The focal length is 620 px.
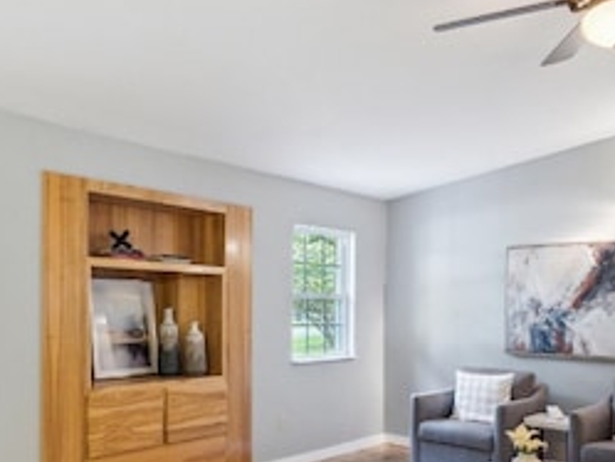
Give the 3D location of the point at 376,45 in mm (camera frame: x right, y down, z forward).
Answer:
(300, -868, 3239)

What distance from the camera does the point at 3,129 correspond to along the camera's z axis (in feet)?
11.0

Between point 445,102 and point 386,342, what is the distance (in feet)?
9.31

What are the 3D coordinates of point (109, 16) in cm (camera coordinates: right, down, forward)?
(-85, -88, 264)

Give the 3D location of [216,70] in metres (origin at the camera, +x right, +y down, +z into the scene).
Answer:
(-0.49, -0.79, 3.25)

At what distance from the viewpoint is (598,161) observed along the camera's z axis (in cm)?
528

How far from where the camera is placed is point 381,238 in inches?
249

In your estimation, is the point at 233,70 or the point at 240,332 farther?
the point at 240,332

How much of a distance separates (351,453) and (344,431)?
21 centimetres

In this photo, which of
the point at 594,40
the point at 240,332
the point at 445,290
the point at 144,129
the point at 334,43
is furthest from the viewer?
the point at 445,290

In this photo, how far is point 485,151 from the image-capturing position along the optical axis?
520 centimetres

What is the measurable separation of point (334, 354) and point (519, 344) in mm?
1557

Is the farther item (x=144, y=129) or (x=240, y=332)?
(x=240, y=332)

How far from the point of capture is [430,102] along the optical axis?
13.3ft

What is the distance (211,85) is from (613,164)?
11.0 ft

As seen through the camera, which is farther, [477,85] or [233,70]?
[477,85]

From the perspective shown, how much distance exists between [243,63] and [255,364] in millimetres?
2457

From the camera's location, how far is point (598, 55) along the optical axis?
377 centimetres

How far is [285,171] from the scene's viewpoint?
5083 millimetres

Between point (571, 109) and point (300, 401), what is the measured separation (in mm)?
2915

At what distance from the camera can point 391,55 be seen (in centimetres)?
337

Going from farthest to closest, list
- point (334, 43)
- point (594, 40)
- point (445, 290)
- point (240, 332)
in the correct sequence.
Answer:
point (445, 290)
point (240, 332)
point (334, 43)
point (594, 40)

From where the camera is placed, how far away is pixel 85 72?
306cm
